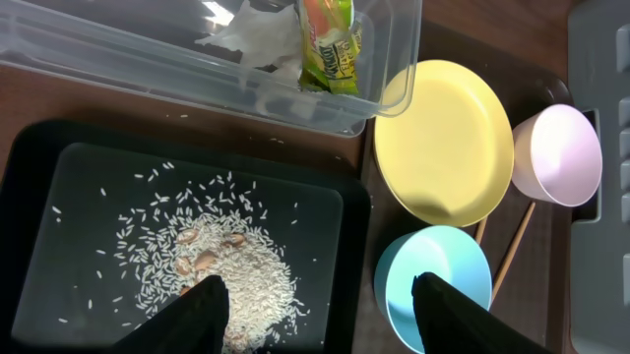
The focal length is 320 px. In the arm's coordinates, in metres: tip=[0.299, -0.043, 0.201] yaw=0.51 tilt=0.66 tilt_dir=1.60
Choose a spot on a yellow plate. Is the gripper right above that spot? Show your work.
Yellow plate: at (448, 139)
Going straight down, the gripper lands at: (239, 239)
Offset right in the image ≈ 0.231 m
Offset up in the image ≈ 0.112 m
Image right, in the arm's axes = (cos(yaw), sin(yaw)) = (cos(0.51), sin(0.51)) = (0.873, 0.488)
Image up, in the arm's axes = (-sin(yaw), cos(yaw)) = (-0.488, 0.873)
Move = offset right * image right + offset up * image up = 0.231 * (0.873, 0.488) + 0.112 * (-0.488, 0.873) = (0.147, 0.211) m
Target = tip + move = (0.299, -0.043) + (0.147, 0.211) = (0.446, 0.168) m
Length of the move = sqrt(0.147^2 + 0.211^2) = 0.257 m
Lined up (within 0.02 m)? 0.257 >= 0.02, so no
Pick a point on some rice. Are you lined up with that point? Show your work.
Rice: at (218, 265)
Going straight down, the gripper lands at: (239, 239)
Offset right in the image ≈ -0.017 m
Offset up in the image ≈ -0.022 m
Image right, in the arm's axes = (cos(yaw), sin(yaw)) = (cos(0.51), sin(0.51)) = (0.873, 0.488)
Image up, in the arm's axes = (-sin(yaw), cos(yaw)) = (-0.488, 0.873)
Move = offset right * image right + offset up * image up = -0.017 * (0.873, 0.488) + (-0.022) * (-0.488, 0.873) = (-0.004, -0.028) m
Target = tip + move = (0.299, -0.043) + (-0.004, -0.028) = (0.295, -0.071) m
Length of the move = sqrt((-0.004)^2 + (-0.028)^2) = 0.028 m
Lined up (within 0.02 m)? 0.028 >= 0.02, so no
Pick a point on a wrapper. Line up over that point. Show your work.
Wrapper: at (330, 40)
Going straight down, the gripper lands at: (239, 239)
Offset right in the image ≈ 0.052 m
Offset up in the image ≈ 0.155 m
Image right, in the arm's axes = (cos(yaw), sin(yaw)) = (cos(0.51), sin(0.51)) = (0.873, 0.488)
Image up, in the arm's axes = (-sin(yaw), cos(yaw)) = (-0.488, 0.873)
Move = offset right * image right + offset up * image up = 0.052 * (0.873, 0.488) + 0.155 * (-0.488, 0.873) = (-0.030, 0.161) m
Target = tip + move = (0.299, -0.043) + (-0.030, 0.161) = (0.269, 0.118) m
Length of the move = sqrt((-0.030)^2 + 0.161^2) = 0.164 m
Lined up already (within 0.02 m)? 0.164 >= 0.02, so no
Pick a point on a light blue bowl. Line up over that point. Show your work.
Light blue bowl: at (455, 254)
Going straight down, the gripper lands at: (239, 239)
Offset right in the image ≈ 0.215 m
Offset up in the image ≈ -0.016 m
Image right, in the arm's axes = (cos(yaw), sin(yaw)) = (cos(0.51), sin(0.51)) = (0.873, 0.488)
Image up, in the arm's axes = (-sin(yaw), cos(yaw)) = (-0.488, 0.873)
Move = offset right * image right + offset up * image up = 0.215 * (0.873, 0.488) + (-0.016) * (-0.488, 0.873) = (0.196, 0.091) m
Target = tip + move = (0.299, -0.043) + (0.196, 0.091) = (0.495, 0.048) m
Length of the move = sqrt(0.196^2 + 0.091^2) = 0.216 m
Lined up already (within 0.02 m)? 0.216 >= 0.02, so no
